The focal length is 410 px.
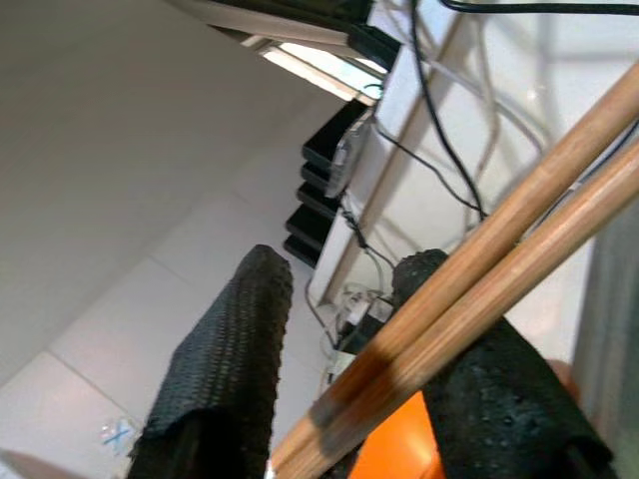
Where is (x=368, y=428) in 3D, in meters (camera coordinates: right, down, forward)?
(0.010, 0.041, 0.084)

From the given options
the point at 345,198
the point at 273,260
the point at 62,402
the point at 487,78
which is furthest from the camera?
the point at 62,402

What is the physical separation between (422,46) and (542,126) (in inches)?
6.12

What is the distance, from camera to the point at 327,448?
92 millimetres

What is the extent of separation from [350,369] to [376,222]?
24.14 inches

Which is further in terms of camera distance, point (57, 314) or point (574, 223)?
point (57, 314)

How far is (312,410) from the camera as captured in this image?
98mm

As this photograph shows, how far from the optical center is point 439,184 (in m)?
0.554

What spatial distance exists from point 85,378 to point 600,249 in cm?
93.7

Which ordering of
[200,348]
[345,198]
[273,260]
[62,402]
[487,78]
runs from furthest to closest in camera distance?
1. [62,402]
2. [345,198]
3. [487,78]
4. [273,260]
5. [200,348]

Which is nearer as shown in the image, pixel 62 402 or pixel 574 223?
pixel 574 223

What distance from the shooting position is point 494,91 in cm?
42.8

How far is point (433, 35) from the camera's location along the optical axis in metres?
0.397

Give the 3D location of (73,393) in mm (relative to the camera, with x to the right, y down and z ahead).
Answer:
(-514, 334, 821)

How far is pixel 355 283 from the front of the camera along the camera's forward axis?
2.856ft

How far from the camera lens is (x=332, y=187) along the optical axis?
566 millimetres

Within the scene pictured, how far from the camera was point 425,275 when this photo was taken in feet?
0.293

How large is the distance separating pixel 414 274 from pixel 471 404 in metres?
0.033

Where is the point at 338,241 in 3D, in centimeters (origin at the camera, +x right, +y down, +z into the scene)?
(3.6, 1.6, 75.8)

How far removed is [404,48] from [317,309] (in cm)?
66.6

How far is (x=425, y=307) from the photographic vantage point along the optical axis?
0.074 m

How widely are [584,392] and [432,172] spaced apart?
0.354m
